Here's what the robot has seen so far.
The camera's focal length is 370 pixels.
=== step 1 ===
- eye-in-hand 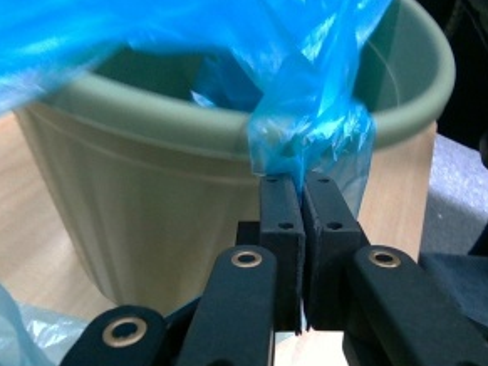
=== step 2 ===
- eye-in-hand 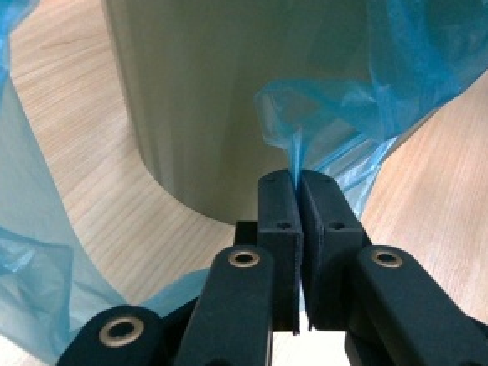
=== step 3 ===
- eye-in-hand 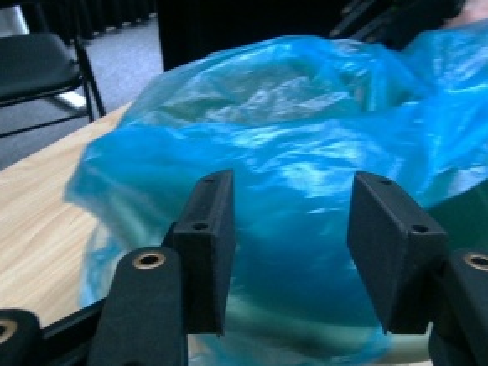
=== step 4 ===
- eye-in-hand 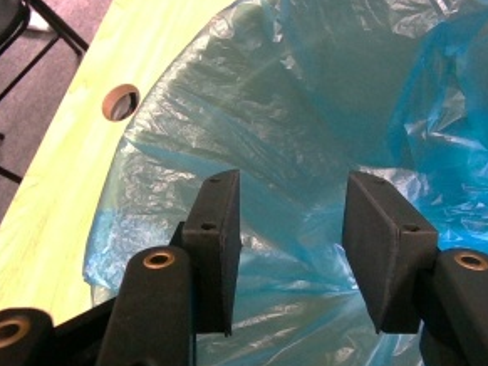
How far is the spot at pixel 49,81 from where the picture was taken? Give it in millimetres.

1392 mm.

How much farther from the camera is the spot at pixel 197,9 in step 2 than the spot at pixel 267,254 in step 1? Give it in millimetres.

41 mm.

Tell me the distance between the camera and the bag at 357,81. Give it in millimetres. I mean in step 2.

104 mm.

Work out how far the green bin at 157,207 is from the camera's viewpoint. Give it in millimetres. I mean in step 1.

148 mm.

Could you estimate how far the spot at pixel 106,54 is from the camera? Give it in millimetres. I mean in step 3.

2162 mm.

